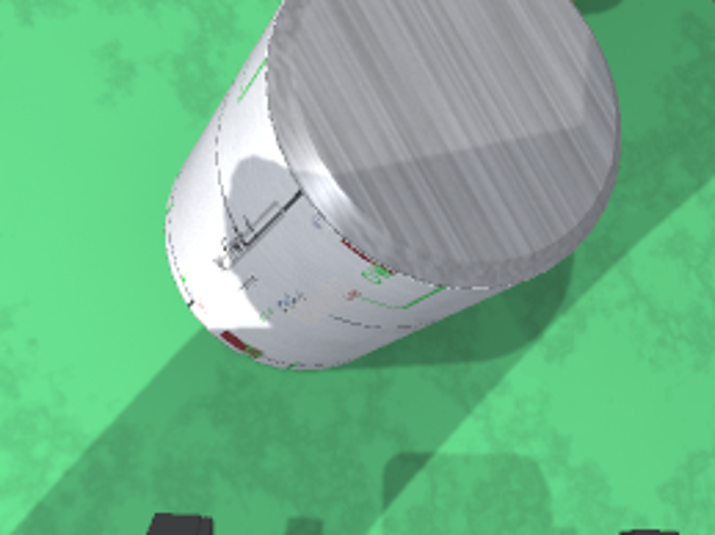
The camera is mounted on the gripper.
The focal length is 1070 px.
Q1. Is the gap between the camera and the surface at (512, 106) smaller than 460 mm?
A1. Yes

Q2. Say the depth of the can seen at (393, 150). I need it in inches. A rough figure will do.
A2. 8 in

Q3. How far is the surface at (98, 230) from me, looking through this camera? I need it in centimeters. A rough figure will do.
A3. 28 cm

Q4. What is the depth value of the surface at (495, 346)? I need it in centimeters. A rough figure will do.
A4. 31 cm

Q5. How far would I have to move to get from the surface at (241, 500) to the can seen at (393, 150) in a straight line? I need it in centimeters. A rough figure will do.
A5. 12 cm

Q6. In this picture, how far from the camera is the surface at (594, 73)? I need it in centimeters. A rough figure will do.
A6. 21 cm

